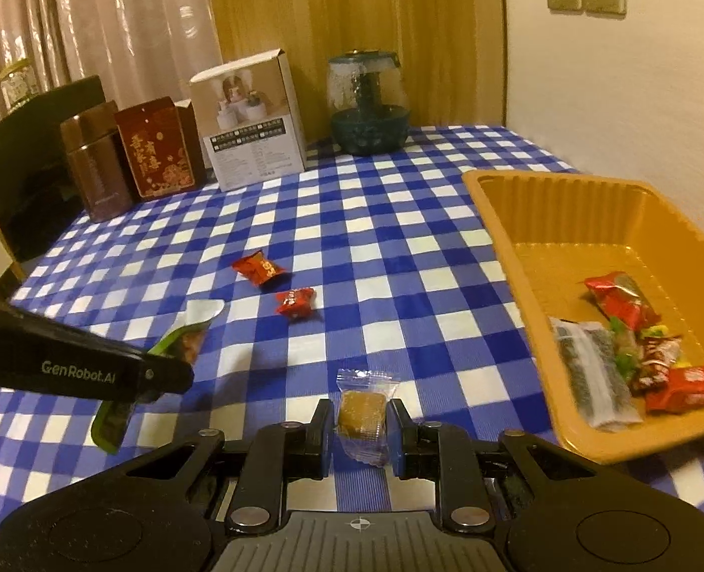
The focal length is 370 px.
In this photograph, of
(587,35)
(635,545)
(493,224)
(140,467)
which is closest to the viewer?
(635,545)

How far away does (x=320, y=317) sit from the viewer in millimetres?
282

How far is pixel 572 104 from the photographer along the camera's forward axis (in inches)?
17.00

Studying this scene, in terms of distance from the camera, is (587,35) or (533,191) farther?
(587,35)

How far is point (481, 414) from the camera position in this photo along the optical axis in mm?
197

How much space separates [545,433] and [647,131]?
1.231 ft

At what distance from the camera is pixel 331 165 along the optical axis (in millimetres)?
533

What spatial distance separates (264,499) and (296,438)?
0.032m

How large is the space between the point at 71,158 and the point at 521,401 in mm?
672

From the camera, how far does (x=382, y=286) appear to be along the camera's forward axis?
0.987 feet

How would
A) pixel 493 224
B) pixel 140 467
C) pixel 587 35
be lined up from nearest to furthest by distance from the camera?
pixel 140 467
pixel 493 224
pixel 587 35

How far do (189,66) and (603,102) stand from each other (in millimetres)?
1382

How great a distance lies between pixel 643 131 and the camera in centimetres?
31.2

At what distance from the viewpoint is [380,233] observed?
0.367m

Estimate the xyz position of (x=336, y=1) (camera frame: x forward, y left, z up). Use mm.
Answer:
(483, 27, 467)

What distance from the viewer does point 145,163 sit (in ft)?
1.664

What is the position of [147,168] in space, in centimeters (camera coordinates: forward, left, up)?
(51.3, 32.3, 19.3)

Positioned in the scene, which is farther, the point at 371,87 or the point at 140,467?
the point at 371,87

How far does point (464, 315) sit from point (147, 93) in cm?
150.1

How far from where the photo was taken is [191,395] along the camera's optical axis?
23.6 centimetres

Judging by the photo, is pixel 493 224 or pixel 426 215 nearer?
pixel 493 224

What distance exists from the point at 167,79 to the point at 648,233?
61.19 inches

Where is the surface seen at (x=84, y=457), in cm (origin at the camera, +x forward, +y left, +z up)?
(19.5, 19.2, -11.7)
